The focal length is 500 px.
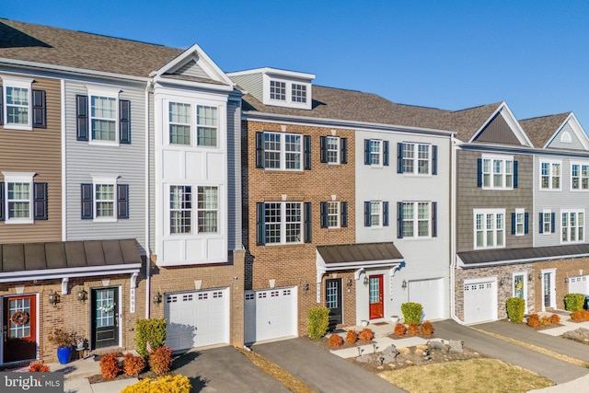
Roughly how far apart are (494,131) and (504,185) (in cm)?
320

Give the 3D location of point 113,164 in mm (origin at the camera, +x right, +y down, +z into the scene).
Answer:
(-6681, -1190, 18594)

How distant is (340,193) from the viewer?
24.1 metres

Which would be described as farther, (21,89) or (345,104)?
(345,104)

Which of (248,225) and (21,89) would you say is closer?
(21,89)

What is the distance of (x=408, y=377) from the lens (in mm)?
18094

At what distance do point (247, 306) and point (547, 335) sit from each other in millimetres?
14991

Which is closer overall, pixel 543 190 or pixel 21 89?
pixel 21 89

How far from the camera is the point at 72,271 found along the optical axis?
17.1m

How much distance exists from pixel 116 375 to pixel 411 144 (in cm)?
1773

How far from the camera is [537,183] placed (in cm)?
3027

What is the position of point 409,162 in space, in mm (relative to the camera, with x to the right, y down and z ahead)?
(6063, -1788, 26422)

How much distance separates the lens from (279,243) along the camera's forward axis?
887 inches

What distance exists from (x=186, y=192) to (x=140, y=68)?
515 centimetres

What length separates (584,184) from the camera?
1291 inches

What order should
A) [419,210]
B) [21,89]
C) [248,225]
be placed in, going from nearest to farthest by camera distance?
[21,89] < [248,225] < [419,210]

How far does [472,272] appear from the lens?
27516mm

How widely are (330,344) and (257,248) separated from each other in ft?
16.8

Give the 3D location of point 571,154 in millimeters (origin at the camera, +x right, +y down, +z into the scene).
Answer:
(17360, -2657, 31594)

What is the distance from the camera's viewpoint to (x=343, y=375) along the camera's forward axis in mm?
18172

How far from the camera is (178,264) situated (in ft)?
63.3

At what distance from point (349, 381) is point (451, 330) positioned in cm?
929

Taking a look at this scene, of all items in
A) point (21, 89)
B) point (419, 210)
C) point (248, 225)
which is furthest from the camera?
point (419, 210)
